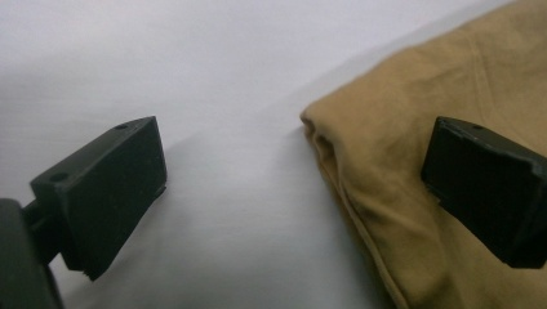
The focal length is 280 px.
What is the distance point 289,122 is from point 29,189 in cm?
9.1

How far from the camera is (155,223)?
0.305 ft

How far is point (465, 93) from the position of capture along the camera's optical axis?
0.102m

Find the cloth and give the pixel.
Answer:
(336, 160)

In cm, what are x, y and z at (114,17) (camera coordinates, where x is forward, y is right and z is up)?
(11.3, -6.5, 5.6)

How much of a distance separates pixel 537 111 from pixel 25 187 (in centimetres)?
18.0

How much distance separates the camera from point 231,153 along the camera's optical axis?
10.1 centimetres

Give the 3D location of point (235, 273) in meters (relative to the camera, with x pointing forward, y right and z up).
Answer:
(0.090, -0.012, -0.038)

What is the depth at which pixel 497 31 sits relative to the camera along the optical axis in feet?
0.350

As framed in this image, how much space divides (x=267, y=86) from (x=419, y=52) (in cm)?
6.2

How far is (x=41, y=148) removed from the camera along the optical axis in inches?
3.83

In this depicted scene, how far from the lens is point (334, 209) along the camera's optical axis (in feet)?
0.287

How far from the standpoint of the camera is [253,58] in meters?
0.112

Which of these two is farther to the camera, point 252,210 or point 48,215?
point 252,210

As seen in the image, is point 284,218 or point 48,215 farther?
point 284,218

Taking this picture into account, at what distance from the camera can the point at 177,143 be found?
0.101m

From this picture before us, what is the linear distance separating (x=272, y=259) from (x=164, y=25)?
0.101 m

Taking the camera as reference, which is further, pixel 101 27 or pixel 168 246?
pixel 101 27
